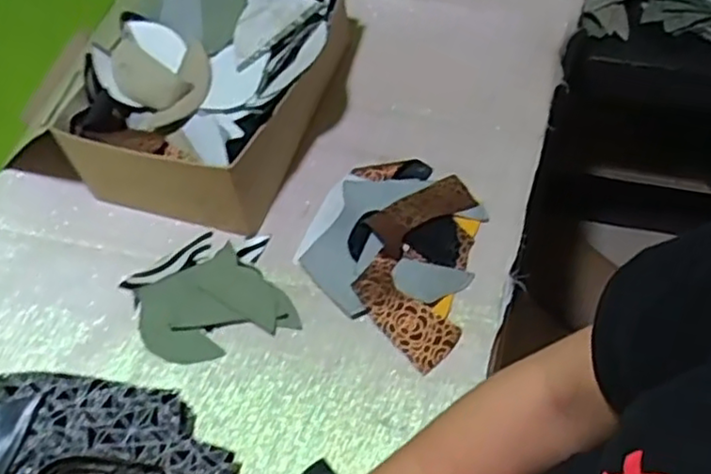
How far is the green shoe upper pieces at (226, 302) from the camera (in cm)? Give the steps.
Edges: (141, 338), (279, 288)
True size ≈ 14.6 cm
Size in the image = sqrt((279 - 141)^2 + (338 - 288)^2) = 147 px
Focal length ≈ 680 px
Depth = focal length * true size / size in the image = 680 * 14.6 / 147 = 67.5 cm
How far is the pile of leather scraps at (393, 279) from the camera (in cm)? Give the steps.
Edges: (311, 224), (460, 339)
True size ≈ 19.5 cm
Size in the image = sqrt((460 - 311)^2 + (339 - 224)^2) = 188 px
Depth = focal length * true size / size in the image = 680 * 19.5 / 188 = 70.5 cm
